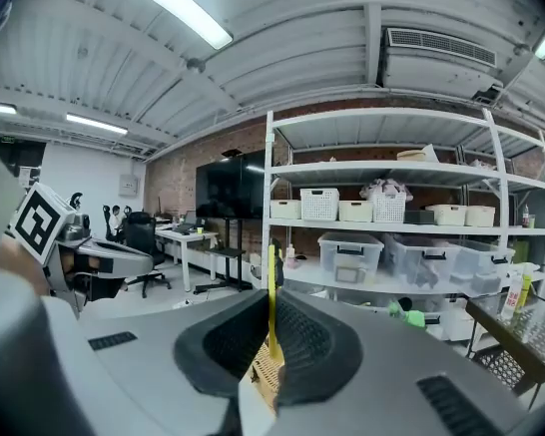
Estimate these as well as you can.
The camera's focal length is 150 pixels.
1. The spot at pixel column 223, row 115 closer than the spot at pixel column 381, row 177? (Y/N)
N.
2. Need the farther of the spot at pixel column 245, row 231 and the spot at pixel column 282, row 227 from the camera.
spot at pixel column 245, row 231
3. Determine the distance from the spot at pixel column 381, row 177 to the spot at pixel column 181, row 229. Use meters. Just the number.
2.48
